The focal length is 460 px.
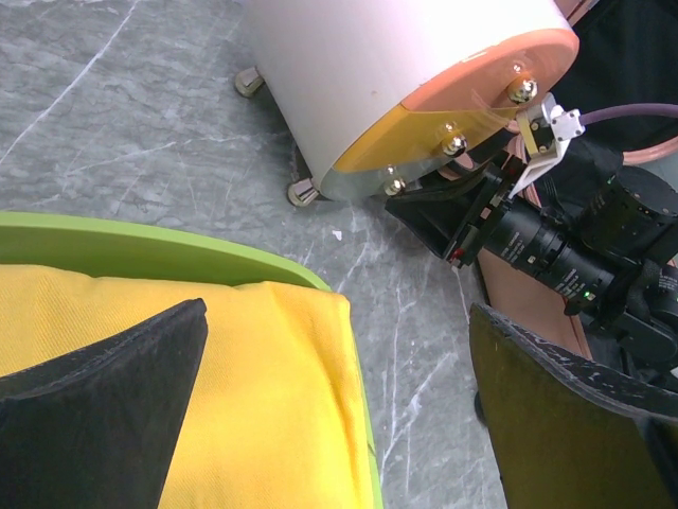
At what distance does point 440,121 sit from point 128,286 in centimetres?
24.9

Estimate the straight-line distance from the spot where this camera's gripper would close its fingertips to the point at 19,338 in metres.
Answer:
0.149

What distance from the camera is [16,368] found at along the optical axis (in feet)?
0.647

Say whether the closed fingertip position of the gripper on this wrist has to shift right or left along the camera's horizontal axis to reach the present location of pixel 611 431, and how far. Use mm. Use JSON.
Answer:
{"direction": "right", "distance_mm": 42}

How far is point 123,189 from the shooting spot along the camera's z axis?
35.4 cm

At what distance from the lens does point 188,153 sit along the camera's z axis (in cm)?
40.0

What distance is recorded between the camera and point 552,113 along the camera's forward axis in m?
0.337

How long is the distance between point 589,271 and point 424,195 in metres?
0.154

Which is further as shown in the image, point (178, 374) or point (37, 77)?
point (37, 77)

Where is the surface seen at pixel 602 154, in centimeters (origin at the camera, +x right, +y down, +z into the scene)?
(41.6, -15.8, 70.5)

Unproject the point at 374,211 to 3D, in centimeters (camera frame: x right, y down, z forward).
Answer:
(4.0, -4.8, 51.5)

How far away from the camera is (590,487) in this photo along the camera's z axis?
0.072 metres

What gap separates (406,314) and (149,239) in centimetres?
29.3

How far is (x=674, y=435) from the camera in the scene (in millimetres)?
53

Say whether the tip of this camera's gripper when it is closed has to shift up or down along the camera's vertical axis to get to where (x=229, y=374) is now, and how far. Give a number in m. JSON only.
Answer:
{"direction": "down", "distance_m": 0.051}

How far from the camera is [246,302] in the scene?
0.288 meters

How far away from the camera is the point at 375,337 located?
1.462 ft

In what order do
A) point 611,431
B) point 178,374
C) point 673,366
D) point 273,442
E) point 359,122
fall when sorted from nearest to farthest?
point 611,431 < point 178,374 < point 273,442 < point 359,122 < point 673,366

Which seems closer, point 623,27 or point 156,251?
point 156,251

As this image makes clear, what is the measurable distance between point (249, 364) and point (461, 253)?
0.736 ft

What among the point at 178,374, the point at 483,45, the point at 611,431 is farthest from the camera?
the point at 483,45

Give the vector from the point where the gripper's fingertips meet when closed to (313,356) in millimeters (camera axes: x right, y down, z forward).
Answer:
(-15, 48, 148)

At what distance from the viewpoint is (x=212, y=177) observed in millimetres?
405

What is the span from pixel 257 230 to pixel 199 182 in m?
0.064

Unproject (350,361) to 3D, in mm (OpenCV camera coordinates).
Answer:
(7, 69, 298)

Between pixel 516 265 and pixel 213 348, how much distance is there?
0.836 feet

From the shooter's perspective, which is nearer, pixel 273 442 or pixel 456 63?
pixel 273 442
